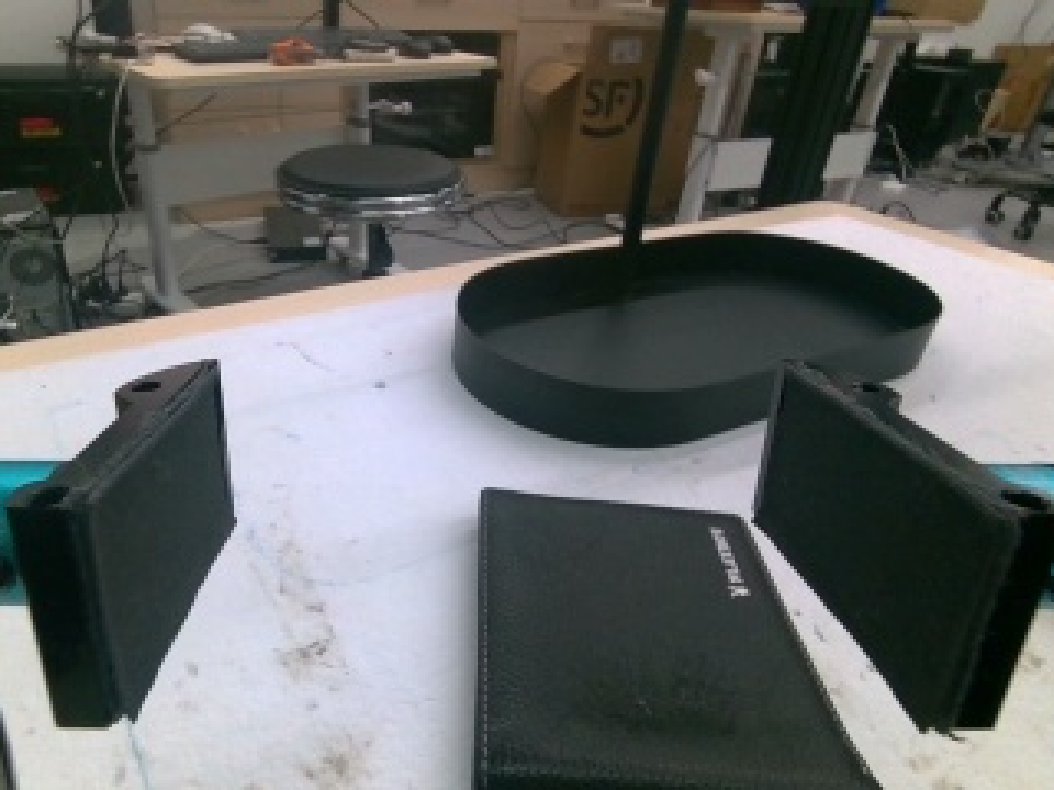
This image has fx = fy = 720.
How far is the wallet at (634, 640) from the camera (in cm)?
21.7
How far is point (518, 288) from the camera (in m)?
0.42
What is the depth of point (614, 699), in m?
0.19
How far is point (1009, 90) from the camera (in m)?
3.52
